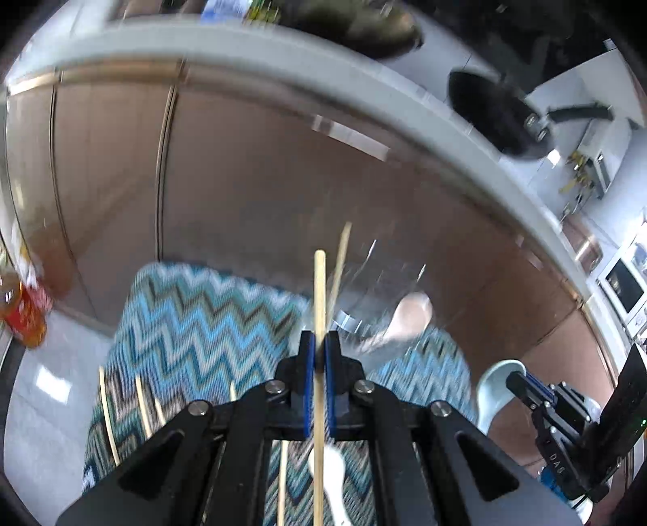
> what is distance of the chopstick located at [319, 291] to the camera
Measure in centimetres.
13.0
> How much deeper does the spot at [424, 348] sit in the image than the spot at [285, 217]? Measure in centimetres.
11.5
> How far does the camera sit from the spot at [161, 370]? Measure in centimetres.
23.0
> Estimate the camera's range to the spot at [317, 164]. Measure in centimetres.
25.9
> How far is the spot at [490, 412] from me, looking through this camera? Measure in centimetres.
14.9
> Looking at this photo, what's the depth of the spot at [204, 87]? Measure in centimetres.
18.5
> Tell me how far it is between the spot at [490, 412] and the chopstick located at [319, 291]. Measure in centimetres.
18.2
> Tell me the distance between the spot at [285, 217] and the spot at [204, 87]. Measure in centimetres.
19.2
